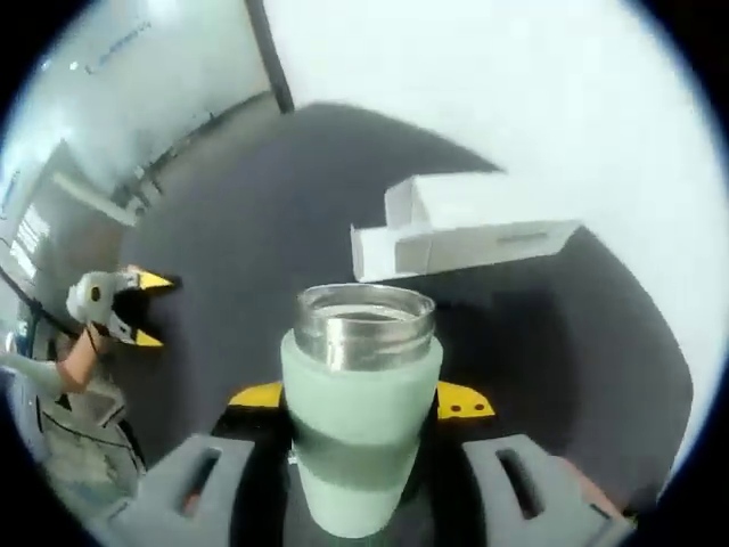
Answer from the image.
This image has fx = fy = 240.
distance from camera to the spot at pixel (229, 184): 37.6 cm
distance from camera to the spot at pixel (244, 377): 19.3 cm
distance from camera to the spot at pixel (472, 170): 31.3 cm
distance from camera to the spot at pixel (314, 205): 30.3 cm
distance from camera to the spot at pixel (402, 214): 24.6 cm
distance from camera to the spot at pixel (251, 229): 29.7 cm
